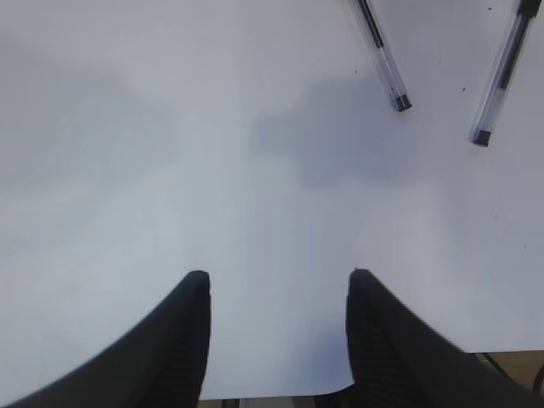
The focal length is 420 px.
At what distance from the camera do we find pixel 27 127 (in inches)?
9.32

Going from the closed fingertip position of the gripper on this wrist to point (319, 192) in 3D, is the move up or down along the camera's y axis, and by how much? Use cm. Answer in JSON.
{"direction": "up", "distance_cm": 3.0}

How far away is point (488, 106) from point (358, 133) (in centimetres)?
8.5

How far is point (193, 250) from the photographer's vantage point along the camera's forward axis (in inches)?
9.97

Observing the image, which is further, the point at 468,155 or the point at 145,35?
the point at 468,155

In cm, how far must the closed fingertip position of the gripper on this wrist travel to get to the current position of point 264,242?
13.7

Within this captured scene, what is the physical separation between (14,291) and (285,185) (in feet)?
0.557

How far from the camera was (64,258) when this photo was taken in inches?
9.69

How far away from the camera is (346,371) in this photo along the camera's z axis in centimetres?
26.9

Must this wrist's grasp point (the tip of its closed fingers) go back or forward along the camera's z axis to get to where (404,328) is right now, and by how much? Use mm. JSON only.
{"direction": "back", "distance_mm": 34}

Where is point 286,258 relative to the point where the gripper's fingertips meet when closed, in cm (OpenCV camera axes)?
(0.7, 1.1, 13.9)

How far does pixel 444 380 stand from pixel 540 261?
0.257 metres

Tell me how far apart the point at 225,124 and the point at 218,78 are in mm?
27

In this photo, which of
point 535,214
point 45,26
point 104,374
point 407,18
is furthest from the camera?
point 535,214

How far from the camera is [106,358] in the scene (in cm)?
7.5

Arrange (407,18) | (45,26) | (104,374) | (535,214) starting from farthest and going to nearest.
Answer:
1. (535,214)
2. (407,18)
3. (45,26)
4. (104,374)

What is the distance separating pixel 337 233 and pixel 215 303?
0.087m

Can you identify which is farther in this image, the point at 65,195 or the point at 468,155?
the point at 468,155

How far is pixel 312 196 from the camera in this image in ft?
0.846

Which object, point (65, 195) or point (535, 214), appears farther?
point (535, 214)

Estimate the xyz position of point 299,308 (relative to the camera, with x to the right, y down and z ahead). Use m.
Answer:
(0.017, 0.075, 0.263)

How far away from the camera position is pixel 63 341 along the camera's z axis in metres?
0.250

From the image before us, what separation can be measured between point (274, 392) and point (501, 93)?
236 millimetres

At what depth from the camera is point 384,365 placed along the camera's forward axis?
8.9cm

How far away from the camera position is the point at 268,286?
0.260 m

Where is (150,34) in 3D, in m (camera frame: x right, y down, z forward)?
(-0.069, -0.089, 0.239)

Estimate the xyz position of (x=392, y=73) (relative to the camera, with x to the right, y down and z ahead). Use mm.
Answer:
(73, -71, 256)
